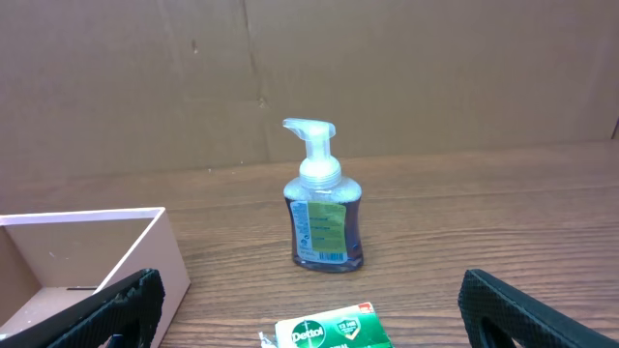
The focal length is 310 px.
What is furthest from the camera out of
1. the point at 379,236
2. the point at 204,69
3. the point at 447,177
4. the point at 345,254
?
the point at 204,69

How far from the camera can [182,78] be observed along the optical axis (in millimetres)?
570

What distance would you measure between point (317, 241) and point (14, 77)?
65.8 cm

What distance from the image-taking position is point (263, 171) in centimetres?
61.1

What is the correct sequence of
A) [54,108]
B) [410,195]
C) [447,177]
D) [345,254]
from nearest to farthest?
[345,254] < [410,195] < [447,177] < [54,108]

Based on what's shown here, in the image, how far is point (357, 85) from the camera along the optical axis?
22.18 inches

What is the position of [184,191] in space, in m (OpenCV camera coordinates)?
(-0.221, 0.035, 0.567)

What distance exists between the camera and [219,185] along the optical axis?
0.578 m

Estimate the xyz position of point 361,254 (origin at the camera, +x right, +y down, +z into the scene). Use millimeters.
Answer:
(61, 92, 352)

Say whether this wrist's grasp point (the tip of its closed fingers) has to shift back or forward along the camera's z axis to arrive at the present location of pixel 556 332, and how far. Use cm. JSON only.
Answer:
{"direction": "back", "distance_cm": 3.5}

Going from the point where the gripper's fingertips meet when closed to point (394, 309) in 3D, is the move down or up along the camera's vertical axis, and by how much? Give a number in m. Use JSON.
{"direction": "down", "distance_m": 0.098}

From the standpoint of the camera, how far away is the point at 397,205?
46.2cm

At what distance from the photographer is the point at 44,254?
1.130 ft

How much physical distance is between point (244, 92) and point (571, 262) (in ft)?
1.730

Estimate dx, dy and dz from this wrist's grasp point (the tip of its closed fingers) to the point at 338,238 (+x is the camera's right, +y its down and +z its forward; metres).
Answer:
(0.033, 0.034, 0.235)

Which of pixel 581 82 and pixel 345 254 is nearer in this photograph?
pixel 345 254

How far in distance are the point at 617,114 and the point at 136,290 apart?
0.792 meters

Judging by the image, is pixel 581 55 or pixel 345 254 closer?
pixel 345 254

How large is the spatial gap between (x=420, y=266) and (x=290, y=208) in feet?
0.523

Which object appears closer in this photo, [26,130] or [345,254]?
[345,254]

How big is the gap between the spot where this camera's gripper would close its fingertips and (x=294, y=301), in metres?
0.248

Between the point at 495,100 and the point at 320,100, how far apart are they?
317mm

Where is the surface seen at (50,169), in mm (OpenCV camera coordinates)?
(-548, -6, 665)

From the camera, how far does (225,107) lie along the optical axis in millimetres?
592

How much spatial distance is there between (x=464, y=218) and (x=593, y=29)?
0.400 meters

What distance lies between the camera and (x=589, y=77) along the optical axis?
541 mm

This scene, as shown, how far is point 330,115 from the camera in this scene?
1.937 feet
